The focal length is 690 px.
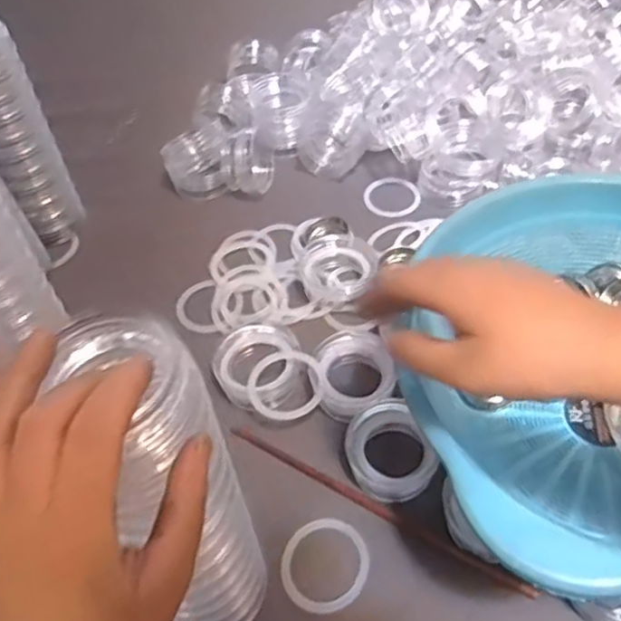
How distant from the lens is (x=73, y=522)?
25.0 cm

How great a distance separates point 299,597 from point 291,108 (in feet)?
1.603

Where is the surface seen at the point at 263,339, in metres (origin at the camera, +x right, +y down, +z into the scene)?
(-0.037, 0.022, 0.574)

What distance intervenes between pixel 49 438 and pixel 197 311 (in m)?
0.377

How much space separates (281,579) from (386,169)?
429 mm

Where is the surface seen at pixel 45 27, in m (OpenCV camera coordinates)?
(-0.519, -0.558, 1.354)

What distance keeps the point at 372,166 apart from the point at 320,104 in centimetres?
8.7

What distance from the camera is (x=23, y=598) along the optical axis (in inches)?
9.90

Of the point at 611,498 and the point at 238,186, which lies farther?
the point at 238,186

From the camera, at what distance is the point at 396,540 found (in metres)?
0.491

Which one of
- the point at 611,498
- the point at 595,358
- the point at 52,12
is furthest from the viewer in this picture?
the point at 52,12

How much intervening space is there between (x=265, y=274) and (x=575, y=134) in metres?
0.371

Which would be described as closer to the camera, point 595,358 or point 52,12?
point 595,358

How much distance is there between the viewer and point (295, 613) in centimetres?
46.6

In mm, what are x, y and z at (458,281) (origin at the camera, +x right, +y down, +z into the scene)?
(70, -14, 318)

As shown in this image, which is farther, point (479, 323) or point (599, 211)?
point (599, 211)

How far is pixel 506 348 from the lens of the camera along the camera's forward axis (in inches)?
11.90

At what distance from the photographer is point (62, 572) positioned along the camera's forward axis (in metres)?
0.248

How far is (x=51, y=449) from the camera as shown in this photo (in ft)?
0.831

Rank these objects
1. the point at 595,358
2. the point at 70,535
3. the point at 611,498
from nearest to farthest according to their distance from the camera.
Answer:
the point at 70,535, the point at 595,358, the point at 611,498

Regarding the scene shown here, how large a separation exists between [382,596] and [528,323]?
251mm

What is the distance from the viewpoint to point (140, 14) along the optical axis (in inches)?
52.55

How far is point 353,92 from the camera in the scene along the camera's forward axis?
2.349ft
